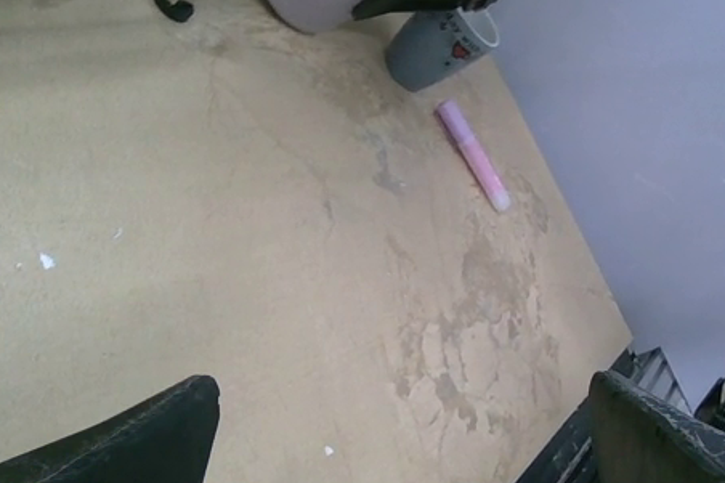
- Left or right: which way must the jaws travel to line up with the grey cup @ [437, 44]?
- Right
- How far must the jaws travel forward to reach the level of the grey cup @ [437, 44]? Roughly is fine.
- 42 cm
